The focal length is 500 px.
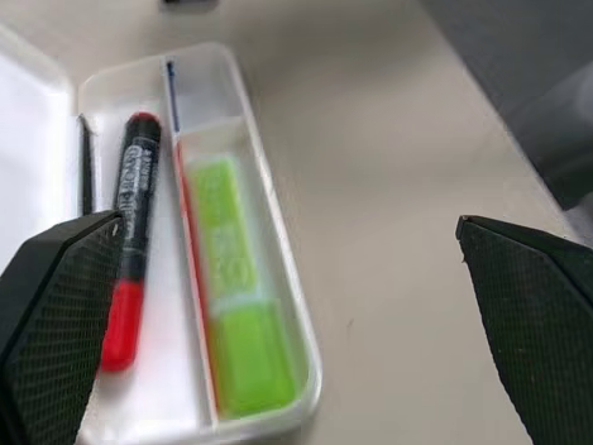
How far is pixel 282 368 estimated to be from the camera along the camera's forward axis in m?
0.185

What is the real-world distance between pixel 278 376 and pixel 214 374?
2.4 cm

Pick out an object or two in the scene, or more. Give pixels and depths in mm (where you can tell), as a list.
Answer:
- red marker [128, 242]
- green marker [237, 298]: 200 mm

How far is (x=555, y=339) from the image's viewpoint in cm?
7.4

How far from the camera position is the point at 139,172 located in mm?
227

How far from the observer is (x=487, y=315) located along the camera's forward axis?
9.6 cm

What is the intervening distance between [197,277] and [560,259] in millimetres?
153

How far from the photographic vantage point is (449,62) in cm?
27.1

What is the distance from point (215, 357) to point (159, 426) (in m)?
0.032

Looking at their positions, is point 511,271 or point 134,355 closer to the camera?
point 511,271

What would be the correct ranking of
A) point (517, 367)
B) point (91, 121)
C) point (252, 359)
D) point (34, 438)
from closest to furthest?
point (34, 438), point (517, 367), point (252, 359), point (91, 121)

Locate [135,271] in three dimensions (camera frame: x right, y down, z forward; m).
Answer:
(-0.065, 0.020, 0.200)

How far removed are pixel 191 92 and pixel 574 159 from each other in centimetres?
32.6

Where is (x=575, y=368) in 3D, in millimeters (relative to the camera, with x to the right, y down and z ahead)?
(37, 20, 70)

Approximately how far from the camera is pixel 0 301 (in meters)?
0.063

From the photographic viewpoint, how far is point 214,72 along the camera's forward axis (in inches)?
10.78

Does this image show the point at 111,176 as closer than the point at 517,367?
No

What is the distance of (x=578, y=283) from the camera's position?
72mm
